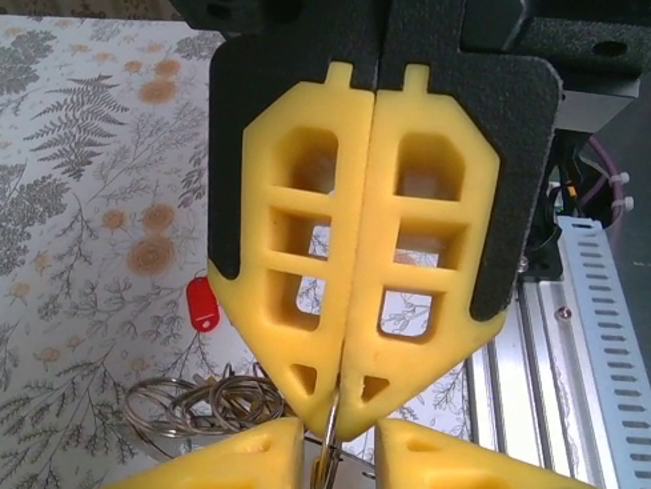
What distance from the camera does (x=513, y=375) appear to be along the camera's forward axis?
0.374 metres

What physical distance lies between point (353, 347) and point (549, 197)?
0.422m

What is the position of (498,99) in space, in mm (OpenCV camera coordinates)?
(25, -21, 74)

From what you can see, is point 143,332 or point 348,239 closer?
point 348,239

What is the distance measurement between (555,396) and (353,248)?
0.341 metres

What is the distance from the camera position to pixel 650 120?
0.534 metres

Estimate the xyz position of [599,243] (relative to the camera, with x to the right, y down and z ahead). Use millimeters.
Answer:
(237, -1, 444)

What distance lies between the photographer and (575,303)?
0.409 metres

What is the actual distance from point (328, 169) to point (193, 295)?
13.18 inches

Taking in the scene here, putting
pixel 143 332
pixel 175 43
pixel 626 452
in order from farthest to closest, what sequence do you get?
pixel 175 43
pixel 143 332
pixel 626 452

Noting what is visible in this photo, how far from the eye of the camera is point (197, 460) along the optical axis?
75 mm

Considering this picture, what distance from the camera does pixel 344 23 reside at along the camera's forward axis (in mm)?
78

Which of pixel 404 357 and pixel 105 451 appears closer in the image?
pixel 404 357

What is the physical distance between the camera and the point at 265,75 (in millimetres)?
81

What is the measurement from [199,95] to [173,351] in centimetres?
29.6

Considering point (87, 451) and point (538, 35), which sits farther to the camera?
point (87, 451)

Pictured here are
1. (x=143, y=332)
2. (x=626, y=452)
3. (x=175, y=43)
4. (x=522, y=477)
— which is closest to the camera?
(x=522, y=477)

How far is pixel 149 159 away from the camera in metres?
0.502

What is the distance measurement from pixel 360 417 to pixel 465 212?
0.040 meters

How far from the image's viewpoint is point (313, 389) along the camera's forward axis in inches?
3.69

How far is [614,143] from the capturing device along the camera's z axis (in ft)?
1.694

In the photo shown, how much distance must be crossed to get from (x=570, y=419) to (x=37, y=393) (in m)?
0.375

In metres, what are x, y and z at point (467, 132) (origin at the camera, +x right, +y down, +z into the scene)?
(0.021, -0.016, 0.076)
